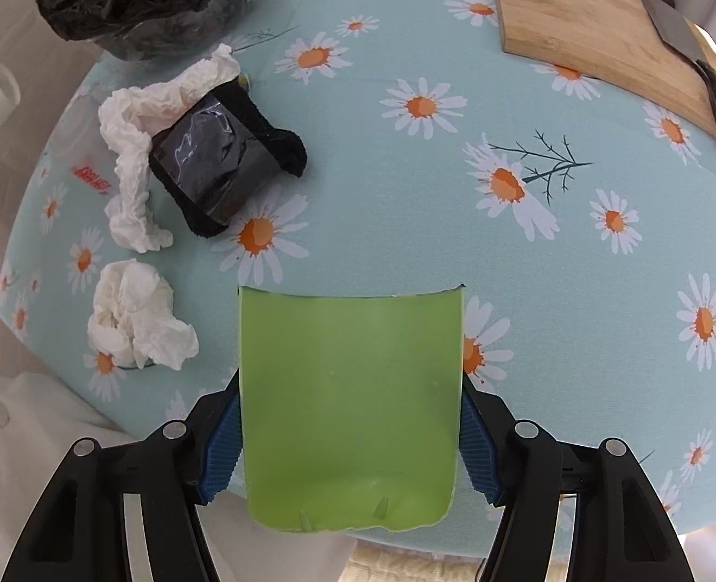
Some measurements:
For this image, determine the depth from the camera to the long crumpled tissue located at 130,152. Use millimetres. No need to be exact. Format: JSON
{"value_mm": 158}
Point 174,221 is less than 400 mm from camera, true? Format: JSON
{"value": true}
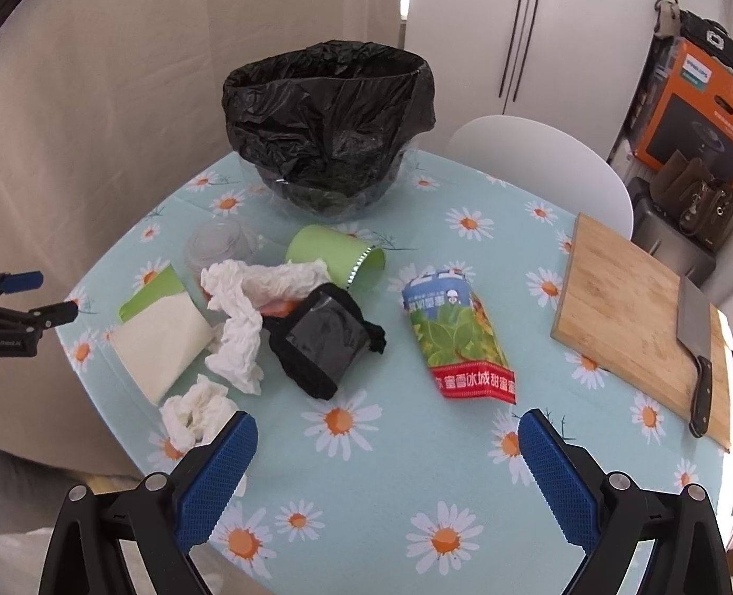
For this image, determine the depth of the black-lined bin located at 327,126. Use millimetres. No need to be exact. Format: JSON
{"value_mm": 264}
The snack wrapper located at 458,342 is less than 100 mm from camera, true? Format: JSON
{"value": false}
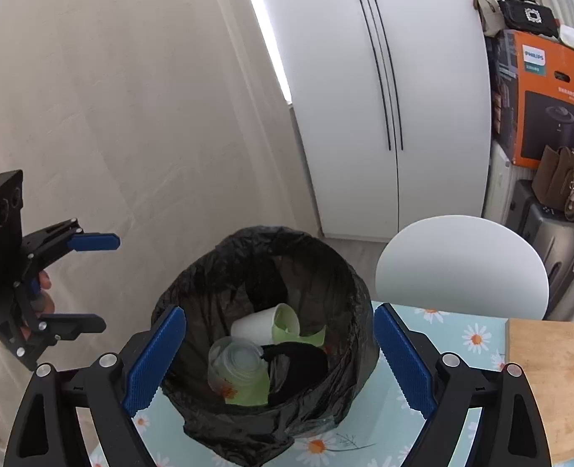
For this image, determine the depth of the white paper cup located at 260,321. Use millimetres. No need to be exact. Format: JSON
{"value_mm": 356}
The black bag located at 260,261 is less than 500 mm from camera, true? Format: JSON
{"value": true}
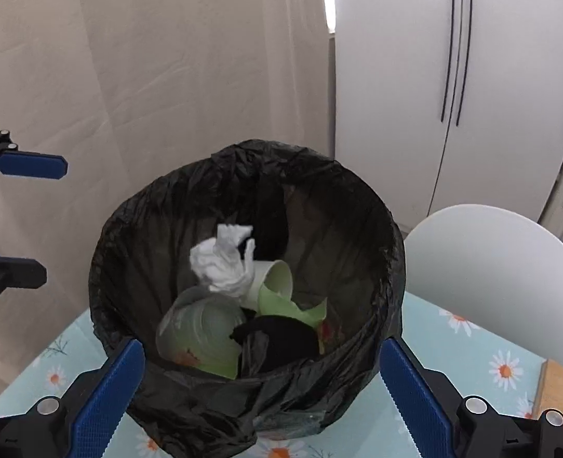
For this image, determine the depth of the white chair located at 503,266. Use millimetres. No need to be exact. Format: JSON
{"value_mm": 405}
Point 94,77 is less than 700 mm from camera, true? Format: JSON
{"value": true}
